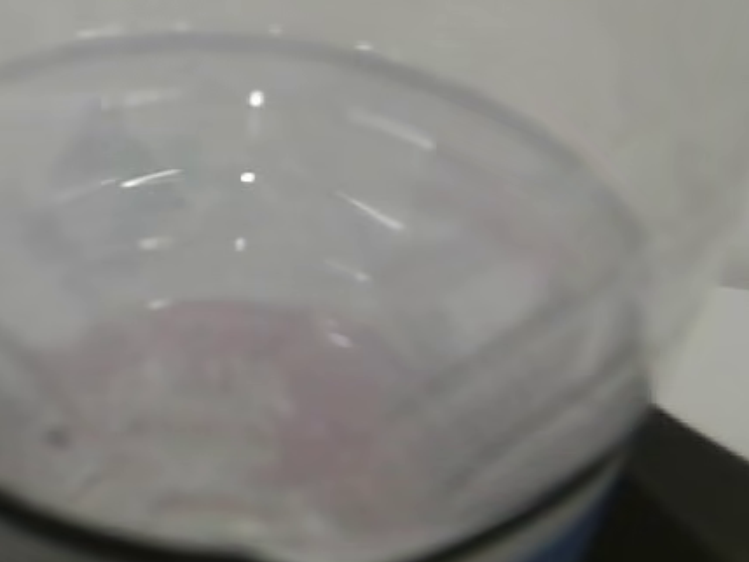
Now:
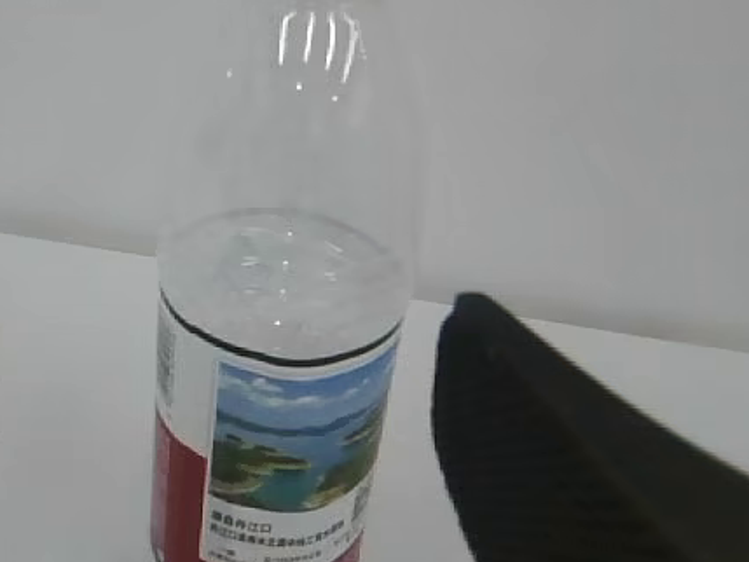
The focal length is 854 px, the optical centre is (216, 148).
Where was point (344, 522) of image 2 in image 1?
out of view
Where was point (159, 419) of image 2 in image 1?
out of view
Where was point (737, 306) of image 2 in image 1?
out of view
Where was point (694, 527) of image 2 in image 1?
on the gripper
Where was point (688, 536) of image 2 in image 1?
on the gripper
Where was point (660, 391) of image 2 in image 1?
out of view
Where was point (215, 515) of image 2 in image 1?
out of view
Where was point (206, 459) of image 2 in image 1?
out of view
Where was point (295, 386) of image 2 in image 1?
out of view
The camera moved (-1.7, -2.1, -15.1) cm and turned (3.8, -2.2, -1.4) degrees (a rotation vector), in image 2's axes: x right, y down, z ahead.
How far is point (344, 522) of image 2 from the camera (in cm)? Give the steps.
Same point in image 1: out of view, so can't triangulate
Estimated depth ≈ 22.2 cm
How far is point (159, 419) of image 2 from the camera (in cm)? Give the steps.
Same point in image 1: out of view, so can't triangulate
Estimated depth ≈ 22.9 cm
